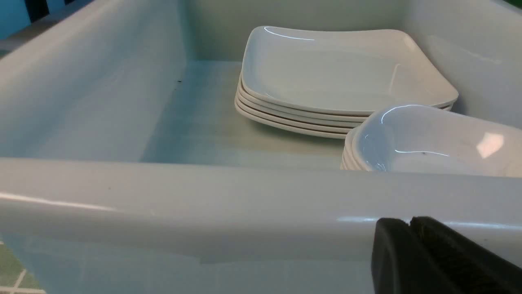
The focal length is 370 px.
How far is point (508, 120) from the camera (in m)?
0.331
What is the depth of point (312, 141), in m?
0.415
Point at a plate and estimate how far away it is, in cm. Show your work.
Location: (332, 72)
Endpoints: (242, 69), (441, 74)
Size in pixels = √((441 − 242)² + (74 − 69)²) = 199 px
True size ≈ 23.4 cm
Distance = focal length × true size ÷ size in pixels = 370 × 23.4 ÷ 199 = 43.5 cm
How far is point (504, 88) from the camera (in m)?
0.342
